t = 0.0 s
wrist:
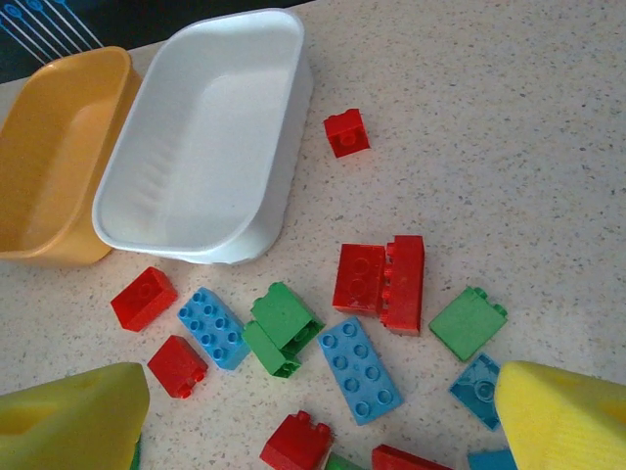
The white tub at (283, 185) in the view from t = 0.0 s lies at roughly 12 inches from the camera.
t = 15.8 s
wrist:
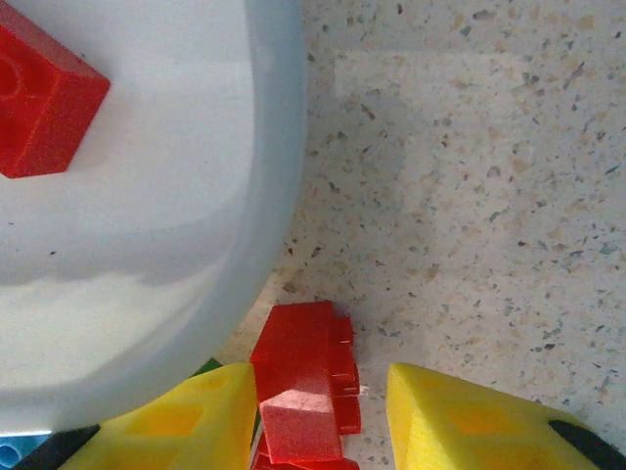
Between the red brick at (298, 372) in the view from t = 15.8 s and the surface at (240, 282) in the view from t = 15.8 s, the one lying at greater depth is the red brick at (298, 372) in the view from t = 15.8 s.
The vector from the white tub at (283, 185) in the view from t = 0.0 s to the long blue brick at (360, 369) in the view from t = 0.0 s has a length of 6 inches.
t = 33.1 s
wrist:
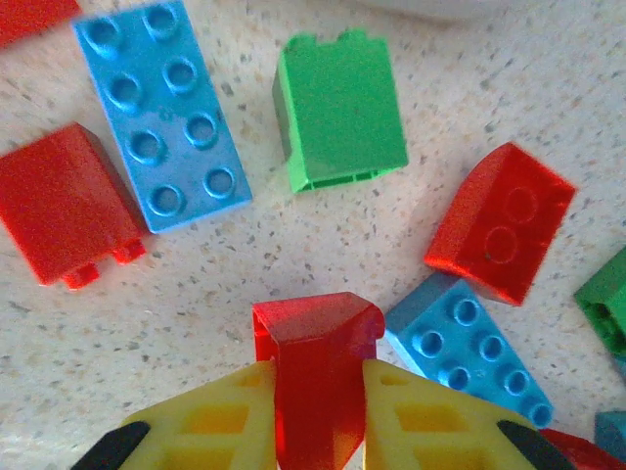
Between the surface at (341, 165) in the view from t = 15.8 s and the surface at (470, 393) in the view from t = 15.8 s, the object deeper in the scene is the surface at (341, 165) in the view from t = 15.8 s.
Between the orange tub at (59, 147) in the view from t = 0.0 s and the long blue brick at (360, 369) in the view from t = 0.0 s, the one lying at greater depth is the orange tub.
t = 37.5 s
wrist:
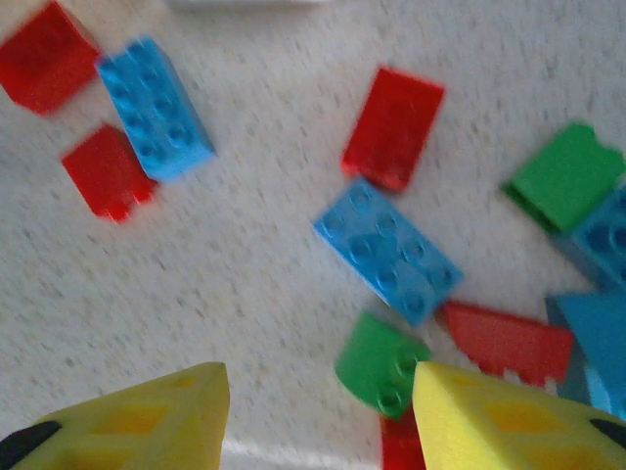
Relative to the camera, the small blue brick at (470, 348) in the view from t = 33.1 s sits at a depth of 5 inches.
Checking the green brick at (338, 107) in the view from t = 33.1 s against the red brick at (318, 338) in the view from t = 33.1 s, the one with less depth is the red brick.
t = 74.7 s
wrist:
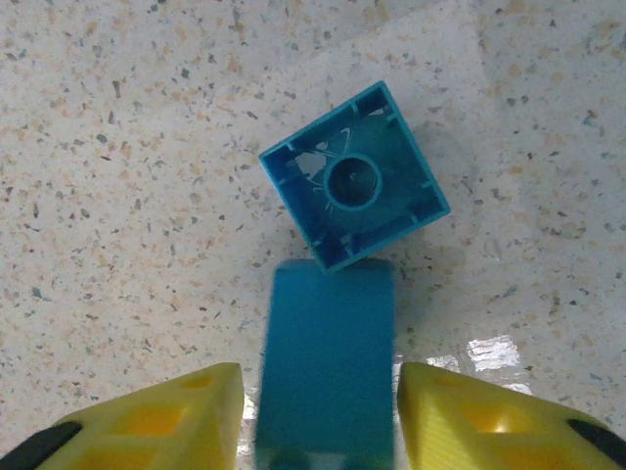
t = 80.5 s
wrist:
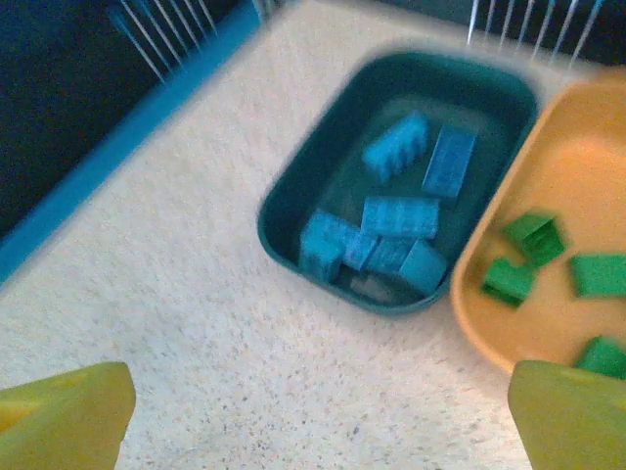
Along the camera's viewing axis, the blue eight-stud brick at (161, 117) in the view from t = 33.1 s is 4 inches out.
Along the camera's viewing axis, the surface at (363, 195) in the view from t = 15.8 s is 4 inches out.
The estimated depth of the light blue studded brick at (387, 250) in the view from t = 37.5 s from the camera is 6 inches.
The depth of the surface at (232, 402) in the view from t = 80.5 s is 13 inches.
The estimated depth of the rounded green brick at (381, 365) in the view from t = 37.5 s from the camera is 6 inches.
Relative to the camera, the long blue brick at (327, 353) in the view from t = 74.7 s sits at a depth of 3 inches.
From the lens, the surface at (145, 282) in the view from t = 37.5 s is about 8 inches away.
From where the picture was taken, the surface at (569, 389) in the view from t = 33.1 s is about 6 inches away.
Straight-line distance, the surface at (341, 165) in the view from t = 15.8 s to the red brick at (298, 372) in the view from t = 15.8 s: 2 inches.
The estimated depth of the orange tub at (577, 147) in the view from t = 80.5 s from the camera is 13 inches.
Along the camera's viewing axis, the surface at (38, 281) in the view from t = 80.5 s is 17 inches out.
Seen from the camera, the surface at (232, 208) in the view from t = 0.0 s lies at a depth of 14 inches.
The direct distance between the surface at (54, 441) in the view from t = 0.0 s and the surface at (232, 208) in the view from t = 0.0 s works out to 12 inches.
